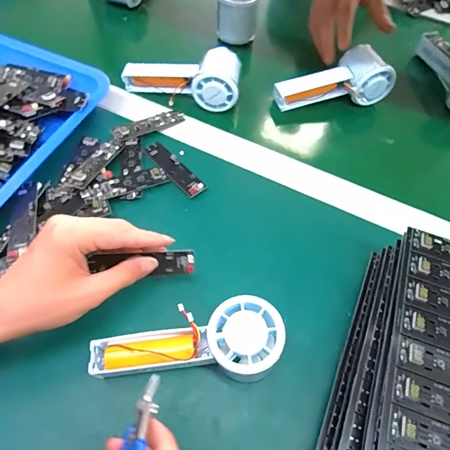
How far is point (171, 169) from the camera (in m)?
0.41
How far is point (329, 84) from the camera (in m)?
0.45
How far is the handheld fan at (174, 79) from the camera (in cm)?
47.6
